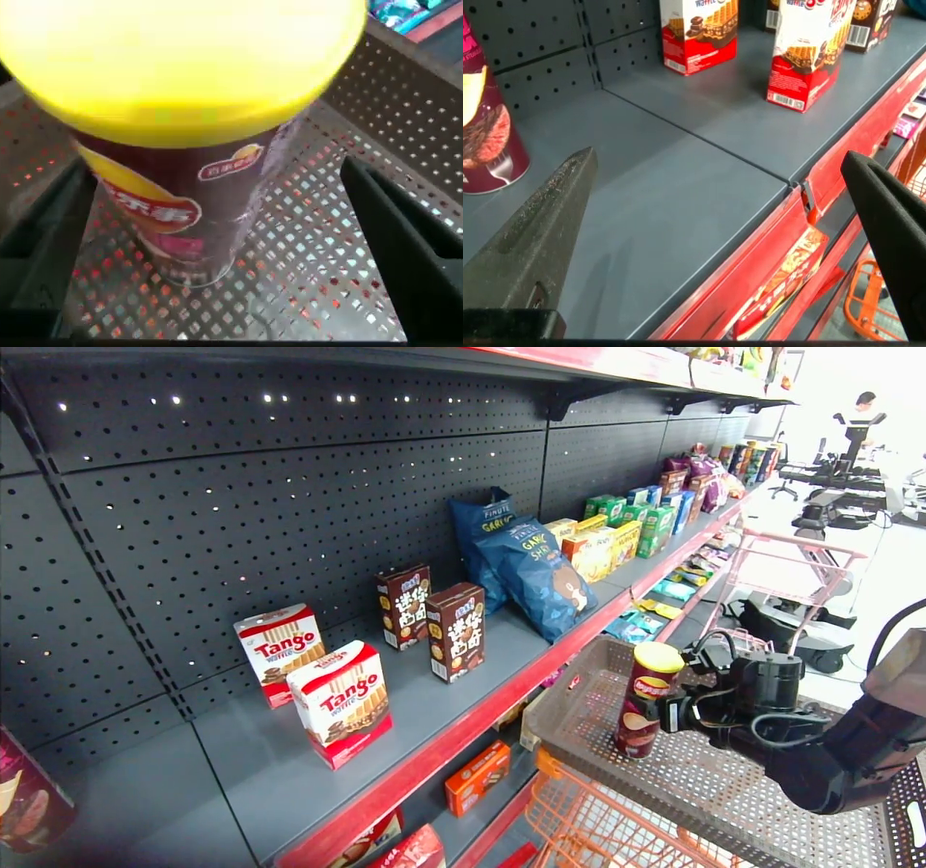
Of the two, the point at column 234, row 113 and the point at column 339, row 266, which one is farther back?
Answer: The point at column 339, row 266
Which one is more distant from the lens: the point at column 324, row 331 or the yellow lid at column 172, row 72?
Answer: The point at column 324, row 331
between the point at column 131, row 327 and the point at column 328, row 198 which is further from camera
Answer: The point at column 328, row 198
How far away from the viewer does the point at column 24, row 305 sit (cm)? Round it.
Answer: 6 cm
The point at column 115, row 235 is less than 50 cm from camera, true?
Answer: Yes
Roughly how far is the yellow lid at column 172, row 72 from the point at column 24, row 305 in the actual scene (cm)? Round it.
Answer: 6 cm
